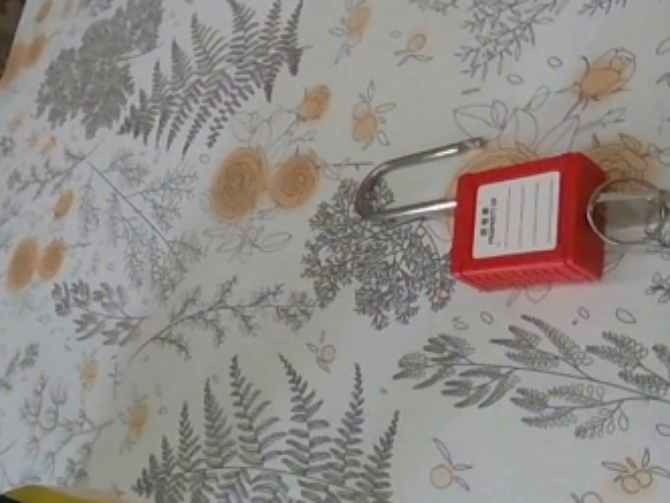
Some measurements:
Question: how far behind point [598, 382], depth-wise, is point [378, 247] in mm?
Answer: approx. 74 mm

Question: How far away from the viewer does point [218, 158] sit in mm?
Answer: approx. 420 mm

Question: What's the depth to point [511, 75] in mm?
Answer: approx. 316 mm

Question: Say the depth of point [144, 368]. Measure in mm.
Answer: approx. 406 mm

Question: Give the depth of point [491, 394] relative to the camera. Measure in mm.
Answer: approx. 278 mm

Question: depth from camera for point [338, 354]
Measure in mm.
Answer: approx. 327 mm

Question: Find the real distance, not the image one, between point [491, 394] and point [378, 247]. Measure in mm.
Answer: approx. 82 mm

